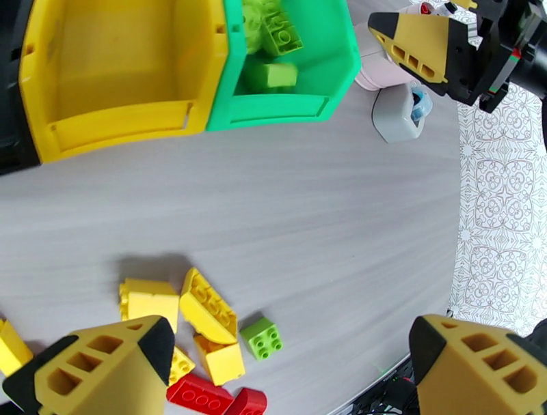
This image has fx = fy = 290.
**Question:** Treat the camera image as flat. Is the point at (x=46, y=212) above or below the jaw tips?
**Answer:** In the camera image, the point at (x=46, y=212) is above the jaw tips.

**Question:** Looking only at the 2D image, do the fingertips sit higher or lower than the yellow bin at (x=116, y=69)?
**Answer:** In the 2D image, the fingertips appear lower than the yellow bin at (x=116, y=69).

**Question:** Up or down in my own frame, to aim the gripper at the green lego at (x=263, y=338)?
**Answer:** You'd move down.

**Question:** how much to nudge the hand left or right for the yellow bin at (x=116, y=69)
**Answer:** Maybe 127mm to the left.

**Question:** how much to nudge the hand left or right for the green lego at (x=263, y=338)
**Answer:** Maybe 19mm to the left.

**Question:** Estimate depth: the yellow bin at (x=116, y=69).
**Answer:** Somewhere near 171mm.

